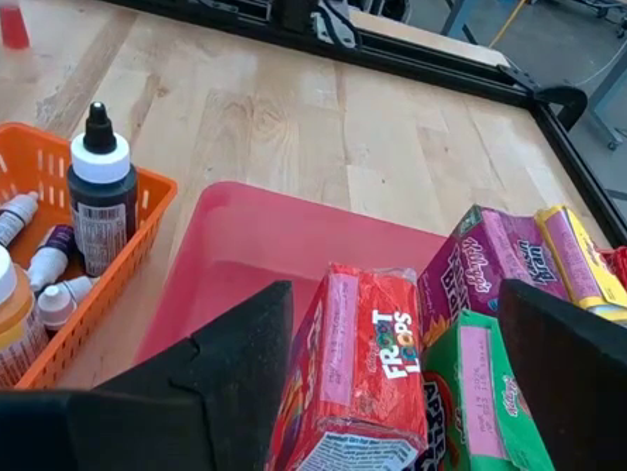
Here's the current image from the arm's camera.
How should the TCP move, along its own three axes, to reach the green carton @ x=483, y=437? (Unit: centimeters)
3.8 centimeters to the right, 7.7 centimeters down and 3.0 centimeters forward

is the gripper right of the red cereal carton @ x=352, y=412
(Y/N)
Y

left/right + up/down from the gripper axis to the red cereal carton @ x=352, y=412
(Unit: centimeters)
1.0 centimeters to the left and 6.1 centimeters down

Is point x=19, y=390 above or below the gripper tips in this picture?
Below

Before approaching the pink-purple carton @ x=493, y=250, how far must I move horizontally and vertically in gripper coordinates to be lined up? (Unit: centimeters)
6.3 centimeters to the right and 4.3 centimeters down

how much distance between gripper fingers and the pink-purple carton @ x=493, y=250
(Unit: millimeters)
Approx. 143 millimeters

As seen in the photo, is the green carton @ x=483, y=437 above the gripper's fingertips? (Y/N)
N

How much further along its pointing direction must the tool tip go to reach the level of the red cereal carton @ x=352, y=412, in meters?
Approx. 0.027 meters

